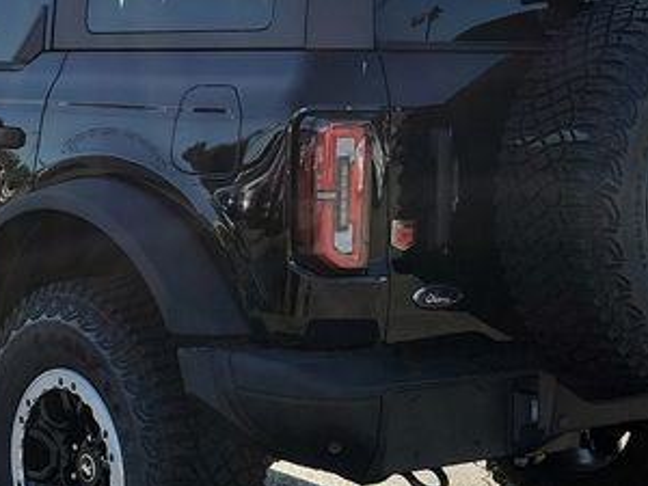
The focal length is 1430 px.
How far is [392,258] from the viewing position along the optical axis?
9.95 ft

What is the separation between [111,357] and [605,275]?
1.12m

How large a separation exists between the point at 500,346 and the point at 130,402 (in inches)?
32.9

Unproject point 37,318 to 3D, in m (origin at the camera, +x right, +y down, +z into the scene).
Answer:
(-0.69, 0.18, 3.44)

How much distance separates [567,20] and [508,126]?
1.21ft

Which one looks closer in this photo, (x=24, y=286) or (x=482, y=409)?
(x=482, y=409)

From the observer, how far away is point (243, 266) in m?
3.06

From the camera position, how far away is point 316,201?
9.70 ft

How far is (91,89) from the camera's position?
11.4 feet

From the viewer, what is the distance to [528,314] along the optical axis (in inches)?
119

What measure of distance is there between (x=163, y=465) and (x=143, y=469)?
0.05 meters

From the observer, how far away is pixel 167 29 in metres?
3.42

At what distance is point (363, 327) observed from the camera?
3.03 meters

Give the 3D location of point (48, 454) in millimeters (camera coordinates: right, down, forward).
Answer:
(-682, 525, 3516)

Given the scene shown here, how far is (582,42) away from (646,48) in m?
0.14

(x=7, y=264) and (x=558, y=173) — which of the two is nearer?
(x=558, y=173)

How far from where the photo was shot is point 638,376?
2.99 metres

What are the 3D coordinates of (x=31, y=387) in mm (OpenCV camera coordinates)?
(-722, 358, 3495)

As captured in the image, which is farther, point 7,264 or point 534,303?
point 7,264

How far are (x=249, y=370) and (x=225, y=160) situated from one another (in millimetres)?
457

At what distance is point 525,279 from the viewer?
2993 mm
